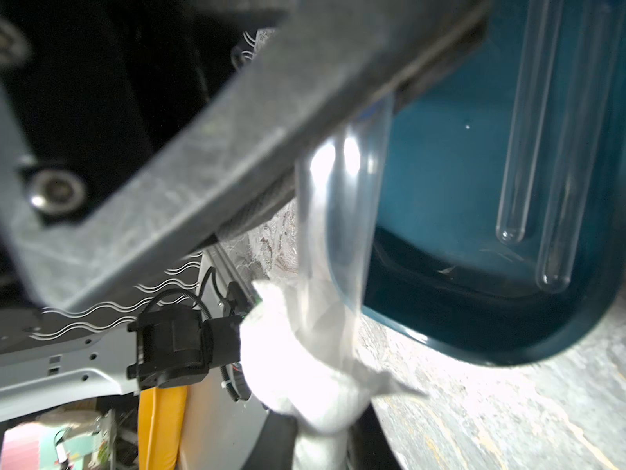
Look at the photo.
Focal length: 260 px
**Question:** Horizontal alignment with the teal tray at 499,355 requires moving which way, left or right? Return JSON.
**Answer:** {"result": "right"}

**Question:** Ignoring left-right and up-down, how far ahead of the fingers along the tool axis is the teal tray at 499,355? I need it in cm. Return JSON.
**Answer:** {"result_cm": 1.3}

